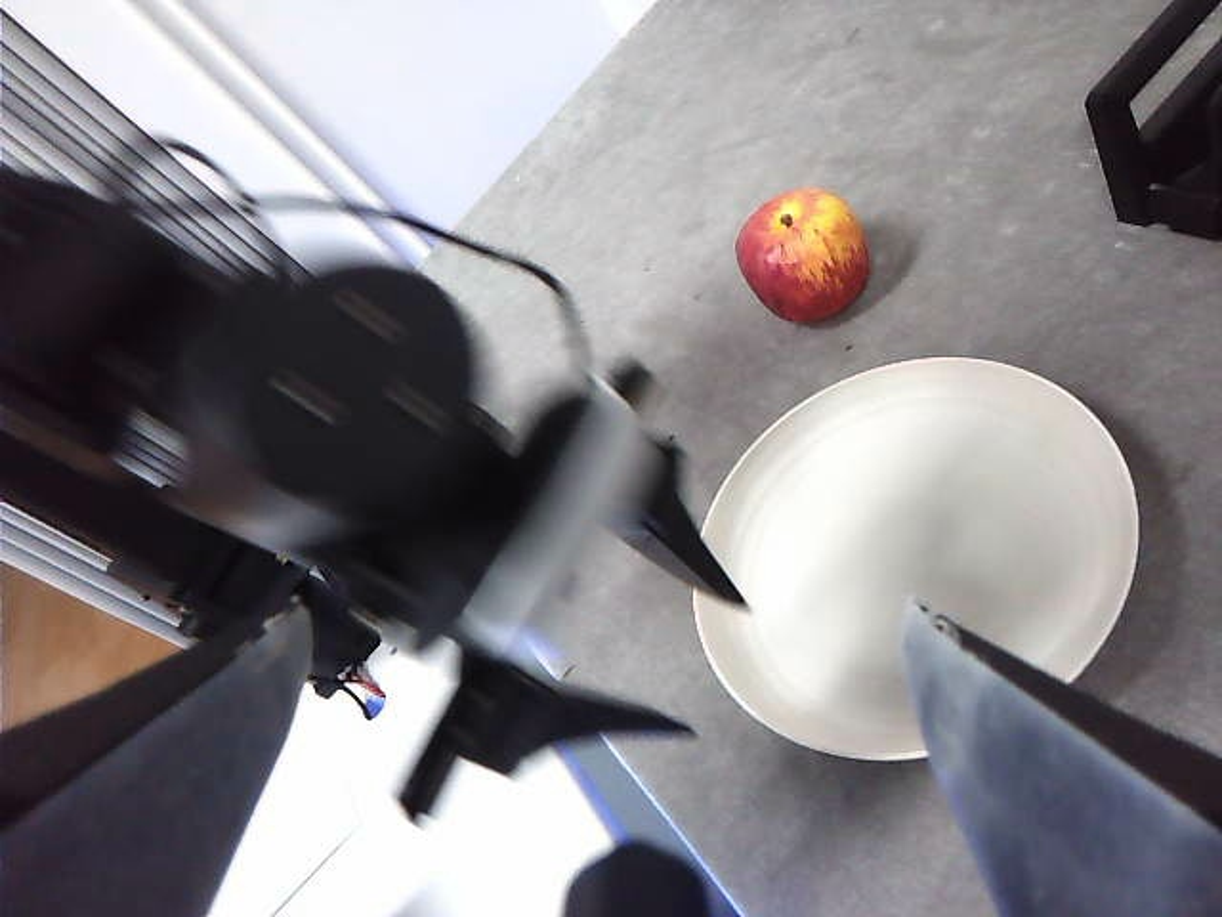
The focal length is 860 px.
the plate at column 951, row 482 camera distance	41 cm
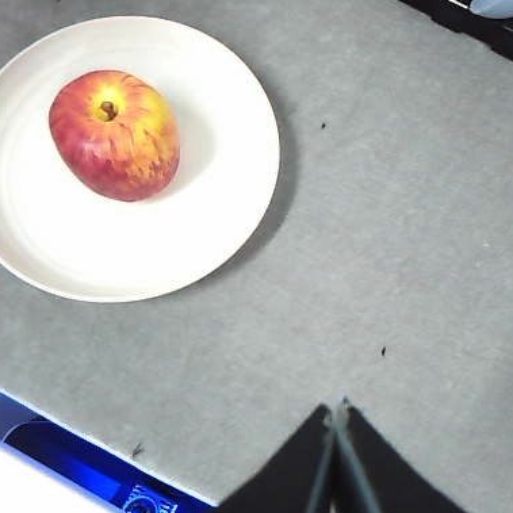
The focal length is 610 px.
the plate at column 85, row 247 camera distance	40 cm
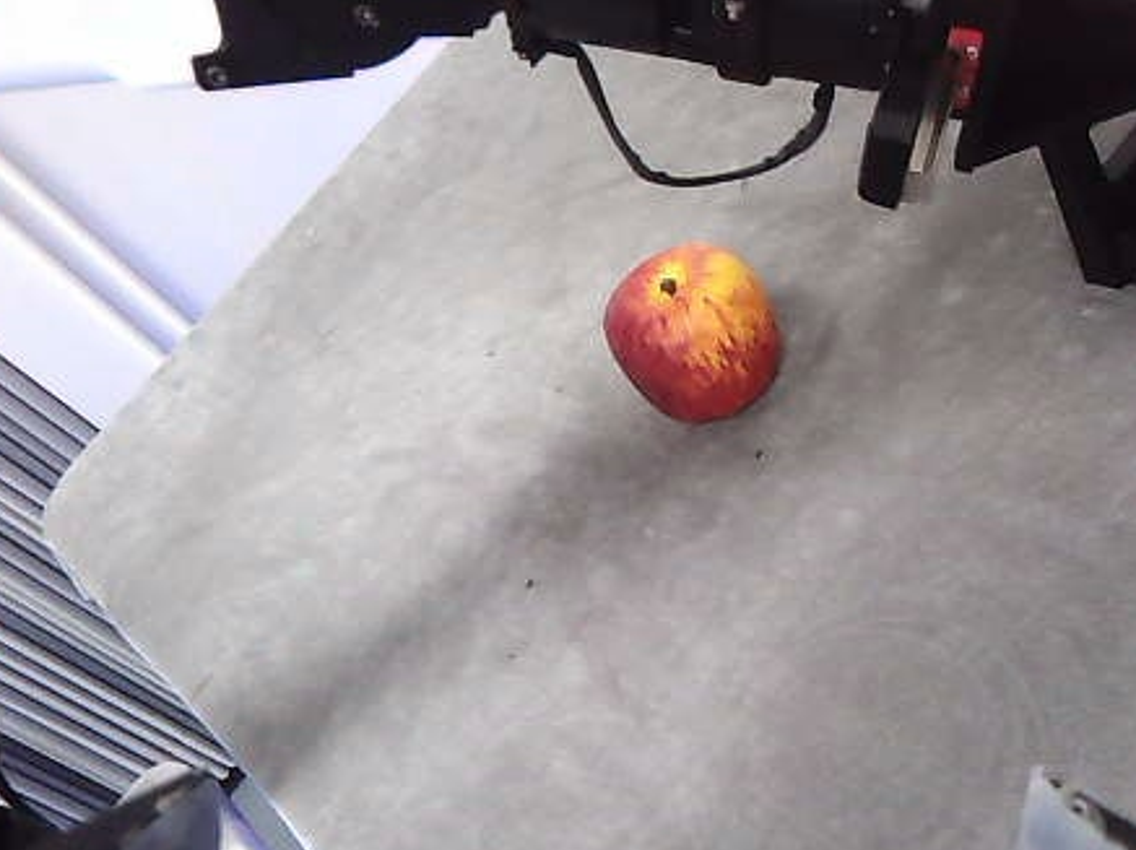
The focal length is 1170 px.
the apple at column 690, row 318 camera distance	48 cm
